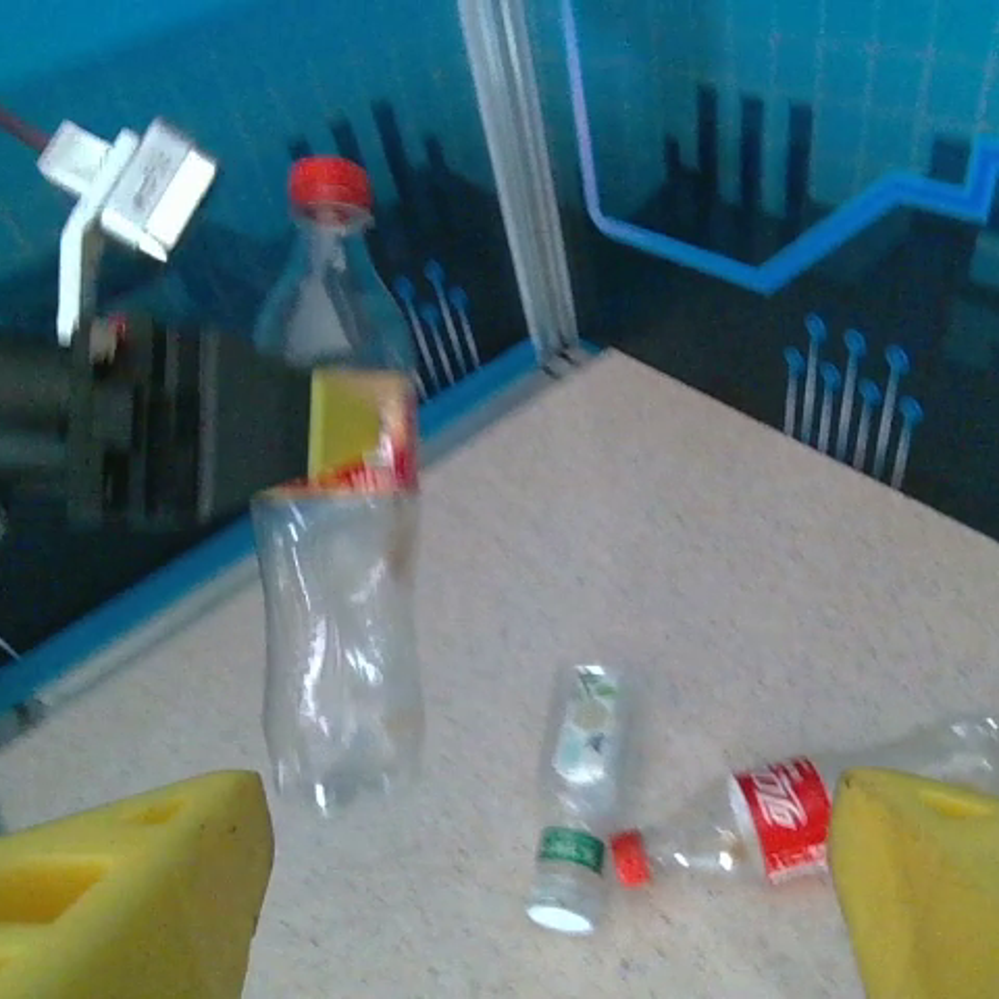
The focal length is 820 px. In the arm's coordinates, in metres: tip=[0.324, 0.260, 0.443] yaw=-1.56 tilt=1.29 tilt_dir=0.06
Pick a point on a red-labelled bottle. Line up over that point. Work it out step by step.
Red-labelled bottle: pixel (793, 802)
Spot straight below the gripper: below the image
Error right in the image ≈ 0.082 m
Error up in the image ≈ 0.180 m
Image right, in the arm's axes = (cos(yaw), sin(yaw)) = (cos(-1.56), sin(-1.56)) = (0.011, -1.000)
Image up, in the arm's axes = (-sin(yaw), cos(yaw)) = (1.000, 0.011)
Move = error right * image right + error up * image up = 0.082 * (0.011, -1.000) + 0.180 * (1.000, 0.011) = (0.181, -0.080) m
Goal = tip + move = (0.324, 0.260) + (0.181, -0.080) = (0.505, 0.180) m
Length of the move = sqrt(0.181^2 + (-0.080)^2) = 0.198 m
Lined up already (within 0.02 m)? 0.198 >= 0.02, so no
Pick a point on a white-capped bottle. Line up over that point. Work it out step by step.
White-capped bottle: pixel (575, 823)
Spot straight below the gripper: below the image
Error right in the image ≈ -0.044 m
Error up in the image ≈ 0.187 m
Image right, in the arm's axes = (cos(yaw), sin(yaw)) = (cos(-1.56), sin(-1.56)) = (0.011, -1.000)
Image up, in the arm's axes = (-sin(yaw), cos(yaw)) = (1.000, 0.011)
Move = error right * image right + error up * image up = -0.044 * (0.011, -1.000) + 0.187 * (1.000, 0.011) = (0.187, 0.046) m
Goal = tip + move = (0.324, 0.260) + (0.187, 0.046) = (0.511, 0.306) m
Length of the move = sqrt(0.187^2 + 0.046^2) = 0.193 m
Lined up already (within 0.02 m)? 0.193 >= 0.02, so no
